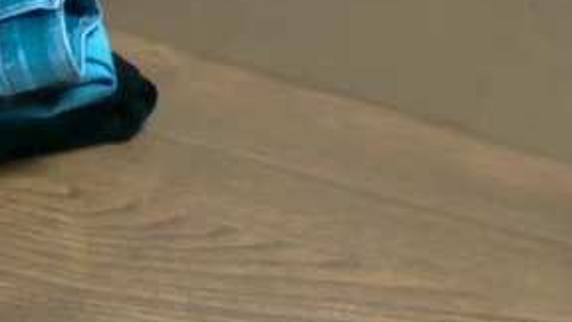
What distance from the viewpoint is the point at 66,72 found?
0.345 m

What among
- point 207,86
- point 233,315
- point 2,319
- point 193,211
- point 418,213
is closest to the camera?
point 2,319

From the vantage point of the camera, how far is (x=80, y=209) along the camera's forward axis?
0.375 metres

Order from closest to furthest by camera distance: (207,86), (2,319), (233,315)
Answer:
(2,319), (233,315), (207,86)

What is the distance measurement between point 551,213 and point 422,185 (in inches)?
4.82

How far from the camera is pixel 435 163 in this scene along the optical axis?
56.9 centimetres

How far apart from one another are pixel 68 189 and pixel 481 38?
40.2 cm

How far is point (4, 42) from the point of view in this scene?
0.334m

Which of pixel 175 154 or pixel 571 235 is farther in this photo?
pixel 571 235

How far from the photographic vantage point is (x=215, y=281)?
1.181 ft

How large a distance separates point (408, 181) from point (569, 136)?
23.0 cm

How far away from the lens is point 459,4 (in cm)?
58.6

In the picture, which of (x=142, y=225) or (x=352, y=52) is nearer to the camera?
(x=142, y=225)

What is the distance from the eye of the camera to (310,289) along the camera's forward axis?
1.245 feet

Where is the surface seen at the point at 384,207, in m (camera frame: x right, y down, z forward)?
(0.073, 0.034, 0.481)

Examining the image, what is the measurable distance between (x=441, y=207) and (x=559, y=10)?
9.07 inches

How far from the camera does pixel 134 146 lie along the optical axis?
1.474 feet

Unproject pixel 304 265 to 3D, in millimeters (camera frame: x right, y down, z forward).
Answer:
(11, 64, 396)

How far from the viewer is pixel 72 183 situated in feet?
1.289

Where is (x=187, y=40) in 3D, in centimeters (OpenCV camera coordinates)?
(-9.2, -11.3, 60.2)

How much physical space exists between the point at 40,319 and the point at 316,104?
1.165 ft

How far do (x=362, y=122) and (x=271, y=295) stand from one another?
0.878 feet
